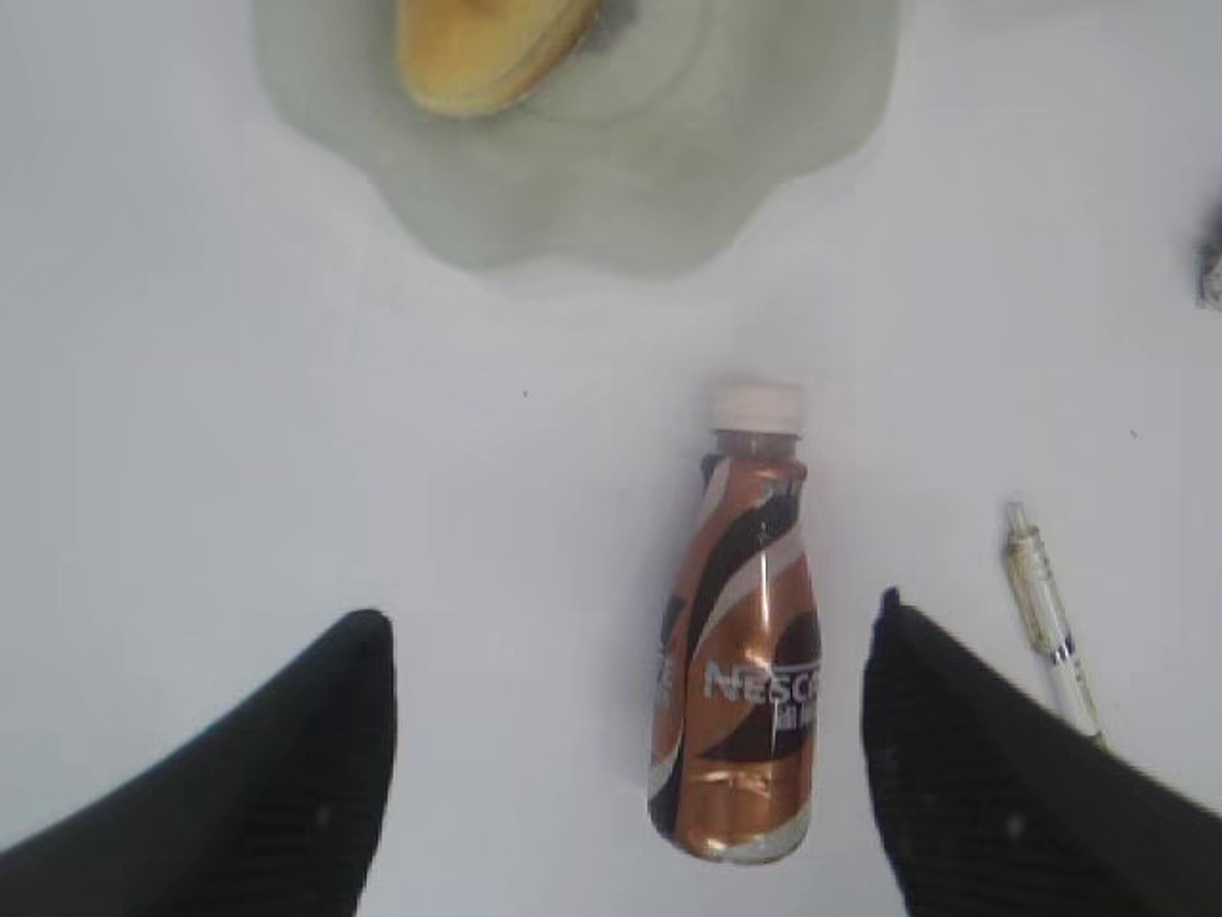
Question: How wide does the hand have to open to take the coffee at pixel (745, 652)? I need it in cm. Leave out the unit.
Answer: 5.3

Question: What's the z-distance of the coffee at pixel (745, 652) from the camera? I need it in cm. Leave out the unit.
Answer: 31.0

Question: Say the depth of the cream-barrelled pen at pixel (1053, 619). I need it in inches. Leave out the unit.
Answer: 14.1

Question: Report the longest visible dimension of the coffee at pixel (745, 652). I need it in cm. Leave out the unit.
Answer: 15.9

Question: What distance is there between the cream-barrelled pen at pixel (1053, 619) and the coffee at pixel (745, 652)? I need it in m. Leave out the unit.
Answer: 0.132

